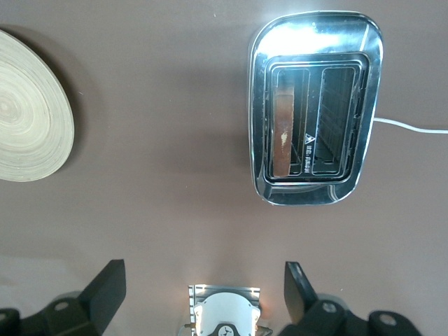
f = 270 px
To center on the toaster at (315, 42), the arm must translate right.
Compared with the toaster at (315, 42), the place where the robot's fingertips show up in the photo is lower.
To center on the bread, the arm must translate right.
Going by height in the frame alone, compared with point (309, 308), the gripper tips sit higher.
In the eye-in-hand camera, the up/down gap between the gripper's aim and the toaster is 18.4 cm up.
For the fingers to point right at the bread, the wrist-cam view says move up.
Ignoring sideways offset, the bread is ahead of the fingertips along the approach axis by 17.2 cm.
